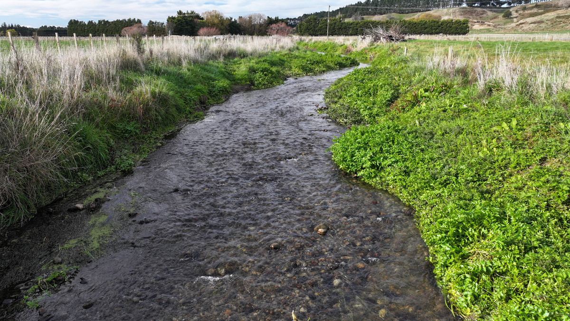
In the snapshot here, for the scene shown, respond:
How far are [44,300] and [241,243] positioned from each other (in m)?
2.47

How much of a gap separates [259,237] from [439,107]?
6.82 metres

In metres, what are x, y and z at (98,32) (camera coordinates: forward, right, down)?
(58.50, -33.76, -23.22)

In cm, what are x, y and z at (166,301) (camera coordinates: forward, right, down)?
(385, -141, 168)

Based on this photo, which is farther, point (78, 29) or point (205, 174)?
point (78, 29)

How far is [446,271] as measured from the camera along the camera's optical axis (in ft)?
13.5

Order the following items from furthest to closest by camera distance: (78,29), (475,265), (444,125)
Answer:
(78,29)
(444,125)
(475,265)

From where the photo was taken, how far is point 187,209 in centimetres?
588

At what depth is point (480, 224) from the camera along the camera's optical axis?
4.30 metres

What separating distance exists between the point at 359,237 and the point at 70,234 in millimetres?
4561

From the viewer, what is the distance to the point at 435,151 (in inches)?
270

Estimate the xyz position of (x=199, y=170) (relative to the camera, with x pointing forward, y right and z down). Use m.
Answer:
(7.50, -1.99, 0.23)

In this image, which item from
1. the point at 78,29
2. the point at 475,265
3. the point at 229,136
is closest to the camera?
the point at 475,265

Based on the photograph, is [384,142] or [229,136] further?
[229,136]

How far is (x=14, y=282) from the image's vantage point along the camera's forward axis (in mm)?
4082

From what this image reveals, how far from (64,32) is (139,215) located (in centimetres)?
7171

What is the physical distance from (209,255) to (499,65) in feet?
32.0

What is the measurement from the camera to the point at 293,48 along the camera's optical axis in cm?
3678

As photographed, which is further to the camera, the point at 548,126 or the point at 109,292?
the point at 548,126

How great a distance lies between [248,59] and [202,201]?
18688 mm

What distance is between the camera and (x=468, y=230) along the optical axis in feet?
14.1

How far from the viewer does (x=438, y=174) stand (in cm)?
602

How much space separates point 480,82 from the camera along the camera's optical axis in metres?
9.35
